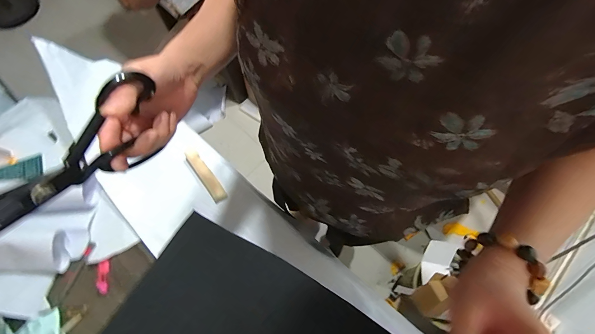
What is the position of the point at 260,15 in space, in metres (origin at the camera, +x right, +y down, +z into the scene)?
(-0.028, -0.114, 0.212)

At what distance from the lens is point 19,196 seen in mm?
200

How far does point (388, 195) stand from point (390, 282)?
114.2cm

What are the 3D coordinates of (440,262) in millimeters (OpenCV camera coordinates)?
(527, 352, 1035)

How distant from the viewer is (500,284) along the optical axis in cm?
23.4

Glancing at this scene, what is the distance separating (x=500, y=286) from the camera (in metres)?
0.234

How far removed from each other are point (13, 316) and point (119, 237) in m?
0.239

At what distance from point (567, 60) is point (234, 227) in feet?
2.027

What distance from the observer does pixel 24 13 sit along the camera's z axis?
1.886m

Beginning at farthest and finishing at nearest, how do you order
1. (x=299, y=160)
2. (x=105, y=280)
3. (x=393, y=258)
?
(x=393, y=258)
(x=105, y=280)
(x=299, y=160)

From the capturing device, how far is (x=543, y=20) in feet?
0.459

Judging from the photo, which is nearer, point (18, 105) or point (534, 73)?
point (534, 73)

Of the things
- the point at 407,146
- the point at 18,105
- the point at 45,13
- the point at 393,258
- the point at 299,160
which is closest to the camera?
the point at 407,146

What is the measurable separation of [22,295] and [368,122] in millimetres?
794

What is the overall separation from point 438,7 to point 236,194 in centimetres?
60.4

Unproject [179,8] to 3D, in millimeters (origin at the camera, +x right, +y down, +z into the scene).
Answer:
(-385, -519, 919)

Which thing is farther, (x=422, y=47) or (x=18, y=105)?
(x=18, y=105)

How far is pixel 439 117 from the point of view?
18.9 centimetres

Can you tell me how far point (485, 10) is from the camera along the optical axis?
0.472ft

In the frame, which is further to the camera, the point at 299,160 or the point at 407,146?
the point at 299,160

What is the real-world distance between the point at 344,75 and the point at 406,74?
4.1 centimetres

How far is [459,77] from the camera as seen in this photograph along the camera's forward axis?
0.556 feet

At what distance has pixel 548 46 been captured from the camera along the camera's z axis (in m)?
0.146
